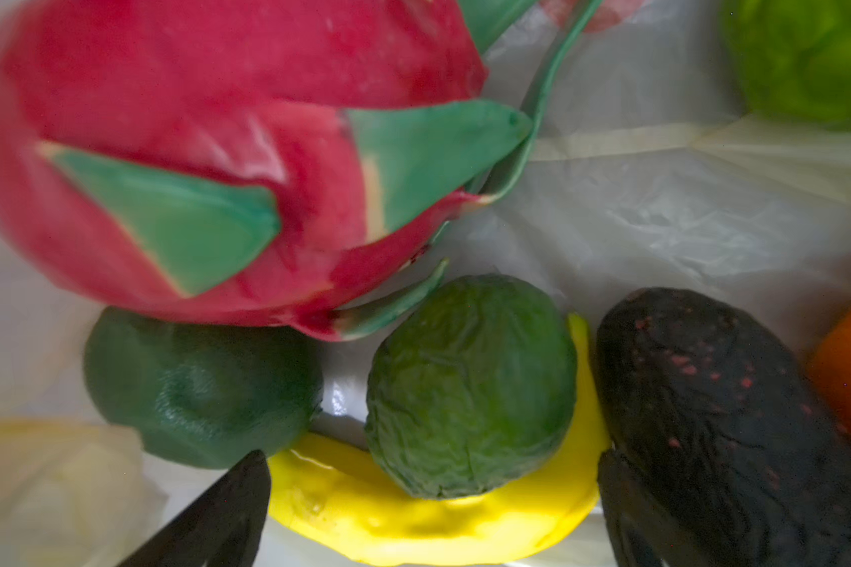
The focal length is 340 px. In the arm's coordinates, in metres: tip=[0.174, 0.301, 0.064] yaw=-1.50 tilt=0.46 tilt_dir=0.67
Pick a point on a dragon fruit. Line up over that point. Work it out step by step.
Dragon fruit: at (228, 145)
Spot straight below the gripper: (430, 466)
Gap right in the image ≈ -0.024 m
Gap up in the image ≈ 0.074 m
Image right, in the arm's axes = (cos(yaw), sin(yaw)) = (cos(-1.50), sin(-1.50)) = (0.071, -0.997)
Image up, in the arm's axes = (-sin(yaw), cos(yaw)) = (0.997, 0.071)
Move = gap right * image right + gap up * image up = -0.024 * (0.071, -0.997) + 0.074 * (0.997, 0.071) = (0.072, 0.029) m
Target = tip + move = (0.174, 0.301) + (0.072, 0.029) = (0.246, 0.330) m
Length of the move = sqrt(0.072^2 + 0.029^2) = 0.078 m
Lined up before moving (within 0.02 m)? 0.078 >= 0.02, so no
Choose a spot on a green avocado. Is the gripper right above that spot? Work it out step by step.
Green avocado: at (472, 370)
Spot straight below the gripper: (430, 466)
Gap right in the image ≈ 0.011 m
Gap up in the image ≈ 0.026 m
Image right, in the arm's axes = (cos(yaw), sin(yaw)) = (cos(-1.50), sin(-1.50)) = (0.071, -0.997)
Image up, in the arm's axes = (-sin(yaw), cos(yaw)) = (0.997, 0.071)
Move = gap right * image right + gap up * image up = 0.011 * (0.071, -0.997) + 0.026 * (0.997, 0.071) = (0.027, -0.009) m
Target = tip + move = (0.174, 0.301) + (0.027, -0.009) = (0.201, 0.292) m
Length of the move = sqrt(0.027^2 + (-0.009)^2) = 0.028 m
Lined up (within 0.02 m)? 0.028 >= 0.02, so no
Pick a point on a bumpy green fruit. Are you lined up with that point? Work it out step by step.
Bumpy green fruit: at (827, 44)
Spot straight below the gripper: (430, 466)
Gap right in the image ≈ 0.088 m
Gap up in the image ≈ 0.099 m
Image right, in the arm's axes = (cos(yaw), sin(yaw)) = (cos(-1.50), sin(-1.50)) = (0.071, -0.997)
Image up, in the arm's axes = (-sin(yaw), cos(yaw)) = (0.997, 0.071)
Move = gap right * image right + gap up * image up = 0.088 * (0.071, -0.997) + 0.099 * (0.997, 0.071) = (0.105, -0.081) m
Target = tip + move = (0.174, 0.301) + (0.105, -0.081) = (0.279, 0.220) m
Length of the move = sqrt(0.105^2 + (-0.081)^2) = 0.133 m
Lined up (within 0.02 m)? 0.133 >= 0.02, so no
